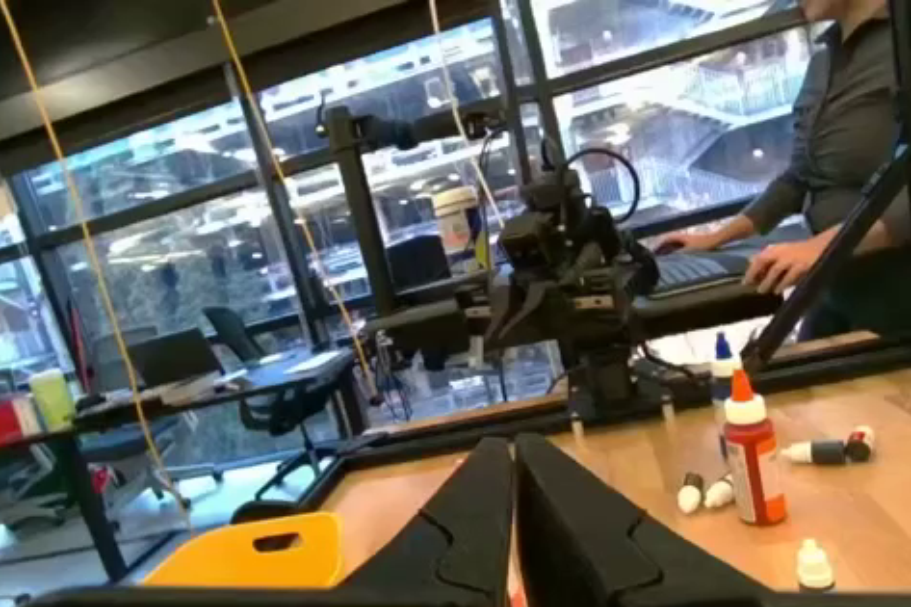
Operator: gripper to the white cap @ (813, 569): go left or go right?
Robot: Right, that's it.
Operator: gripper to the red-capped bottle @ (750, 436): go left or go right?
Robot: Right, that's it.
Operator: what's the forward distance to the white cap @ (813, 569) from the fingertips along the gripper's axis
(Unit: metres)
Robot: Approximately 0.224 metres.
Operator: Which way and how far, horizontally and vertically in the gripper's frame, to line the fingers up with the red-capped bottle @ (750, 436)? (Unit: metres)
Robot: It's 0.202 metres to the right and 0.157 metres down in the gripper's frame.
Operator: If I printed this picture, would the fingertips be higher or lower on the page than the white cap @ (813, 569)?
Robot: In the picture, the fingertips appear higher than the white cap @ (813, 569).
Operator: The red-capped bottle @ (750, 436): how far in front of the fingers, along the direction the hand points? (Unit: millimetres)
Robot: The red-capped bottle @ (750, 436): 308 millimetres.
